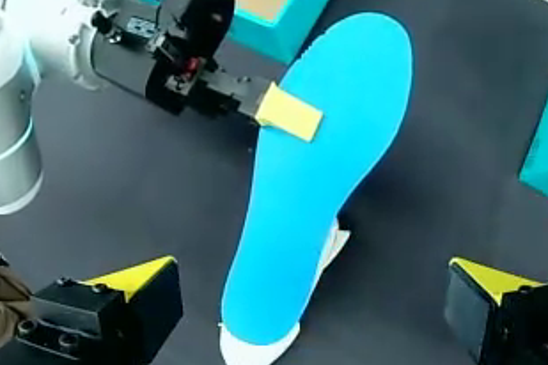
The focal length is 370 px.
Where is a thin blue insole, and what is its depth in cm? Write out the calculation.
Position in the image: (355, 73)
Edges: (258, 149), (348, 195)
Apparent size = √((348 - 258)² + (195 - 149)²) = 101 px
Real size ≈ 6.7 cm
Distance = focal length × real size / apparent size = 370 × 6.7 / 101 = 24.5 cm
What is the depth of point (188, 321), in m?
0.526
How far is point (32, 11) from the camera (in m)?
0.249
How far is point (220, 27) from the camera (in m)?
0.297
